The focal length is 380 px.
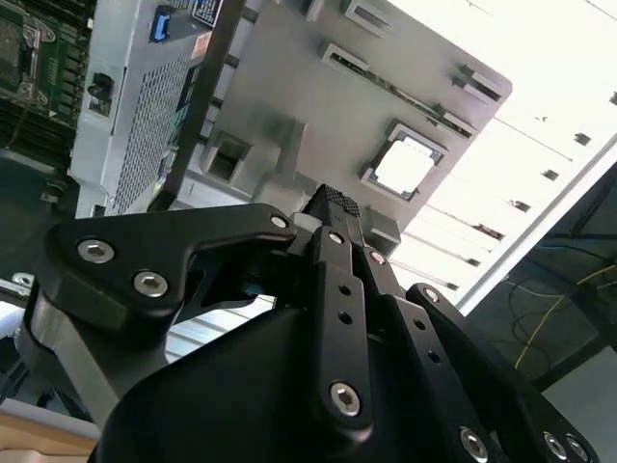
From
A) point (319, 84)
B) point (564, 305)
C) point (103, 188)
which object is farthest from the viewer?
point (564, 305)

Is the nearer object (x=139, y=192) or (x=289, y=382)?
(x=289, y=382)

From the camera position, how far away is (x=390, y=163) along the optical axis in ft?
1.138

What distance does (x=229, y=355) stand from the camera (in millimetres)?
72

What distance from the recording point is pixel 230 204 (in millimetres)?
401

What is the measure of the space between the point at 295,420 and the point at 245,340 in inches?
0.74

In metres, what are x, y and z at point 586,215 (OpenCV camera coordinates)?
(0.922, -0.043, 1.246)

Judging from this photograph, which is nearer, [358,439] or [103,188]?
[358,439]

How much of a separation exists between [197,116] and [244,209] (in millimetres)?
255

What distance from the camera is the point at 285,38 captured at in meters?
0.310

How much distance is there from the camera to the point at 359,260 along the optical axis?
127 millimetres

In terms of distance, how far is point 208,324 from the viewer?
481 millimetres

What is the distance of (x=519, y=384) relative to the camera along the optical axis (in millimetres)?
97

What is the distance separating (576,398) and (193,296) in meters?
2.034

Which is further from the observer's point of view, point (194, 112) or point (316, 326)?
point (194, 112)

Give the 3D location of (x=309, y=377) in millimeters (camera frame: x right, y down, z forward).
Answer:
(0, 26, 66)

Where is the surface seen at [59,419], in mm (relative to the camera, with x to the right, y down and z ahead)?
(-615, 473, 937)

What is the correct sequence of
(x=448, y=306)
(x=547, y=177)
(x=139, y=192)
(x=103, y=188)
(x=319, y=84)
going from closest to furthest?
(x=448, y=306) < (x=103, y=188) < (x=139, y=192) < (x=319, y=84) < (x=547, y=177)

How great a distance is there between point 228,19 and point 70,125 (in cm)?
17.6

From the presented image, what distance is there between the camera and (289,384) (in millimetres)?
72

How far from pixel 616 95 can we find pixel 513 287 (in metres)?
1.298

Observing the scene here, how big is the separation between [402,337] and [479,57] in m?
0.308

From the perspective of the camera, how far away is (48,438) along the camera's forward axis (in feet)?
2.962
